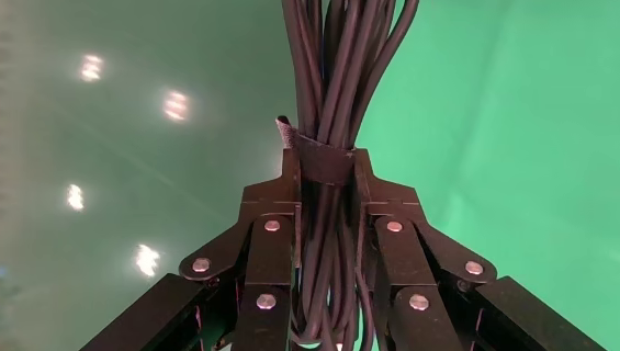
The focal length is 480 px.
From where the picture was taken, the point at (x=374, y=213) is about 13.0 cm away.
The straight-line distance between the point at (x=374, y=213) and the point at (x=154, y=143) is 58.3 cm.
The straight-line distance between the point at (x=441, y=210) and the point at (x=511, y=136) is 8.5 cm.
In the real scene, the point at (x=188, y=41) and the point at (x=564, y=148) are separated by 44.4 cm, point to point.
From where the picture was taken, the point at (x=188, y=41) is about 59.4 cm away.
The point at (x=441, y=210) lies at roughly 41.4 cm from the camera.
